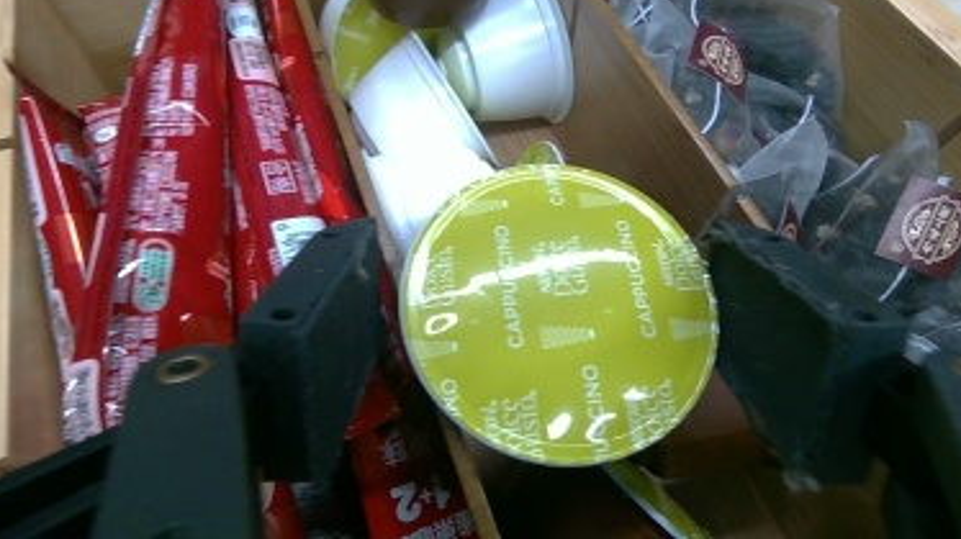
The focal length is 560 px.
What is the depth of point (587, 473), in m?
0.106
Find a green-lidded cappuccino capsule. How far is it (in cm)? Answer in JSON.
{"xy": [558, 311], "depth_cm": 8.3}
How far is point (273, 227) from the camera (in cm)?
11.3
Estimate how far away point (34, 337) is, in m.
0.104
